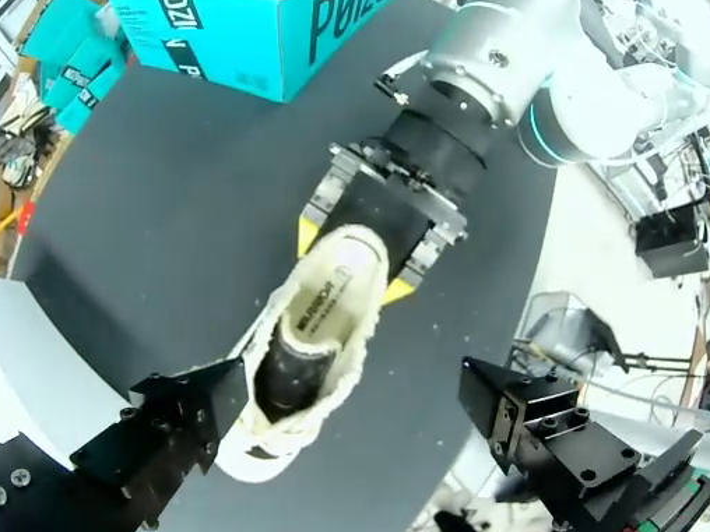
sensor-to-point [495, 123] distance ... 0.198 meters
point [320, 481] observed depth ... 0.255 meters
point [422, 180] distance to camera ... 0.217 meters
